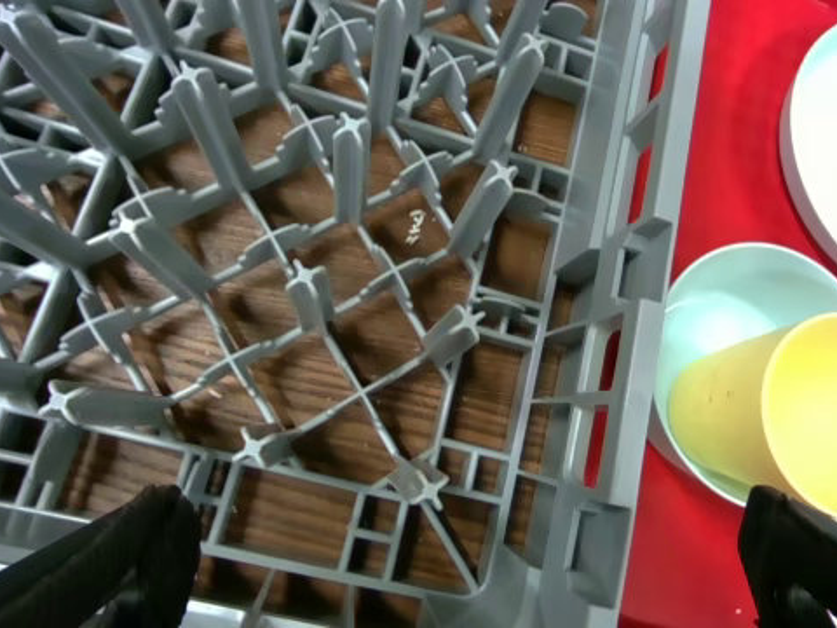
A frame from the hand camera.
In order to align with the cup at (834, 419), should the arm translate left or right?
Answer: right
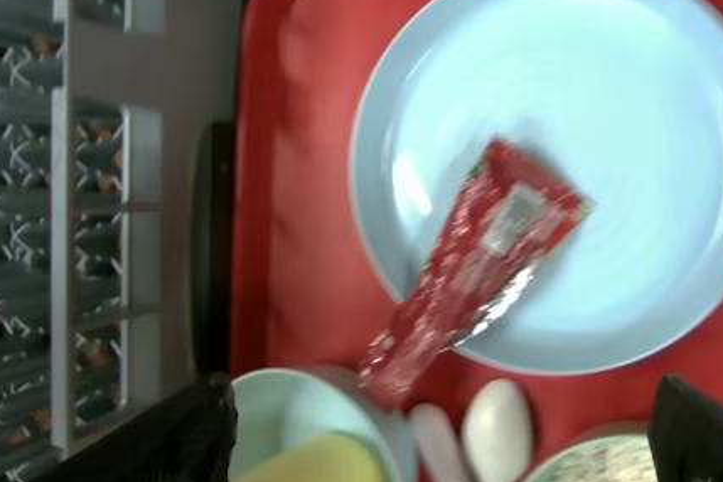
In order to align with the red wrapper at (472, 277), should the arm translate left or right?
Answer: right
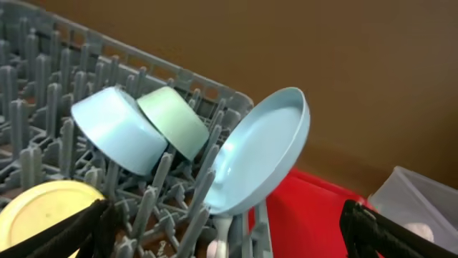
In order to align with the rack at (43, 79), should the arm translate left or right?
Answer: left
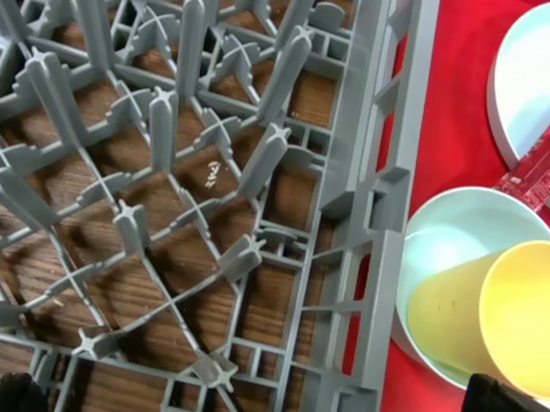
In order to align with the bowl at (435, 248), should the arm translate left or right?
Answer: right
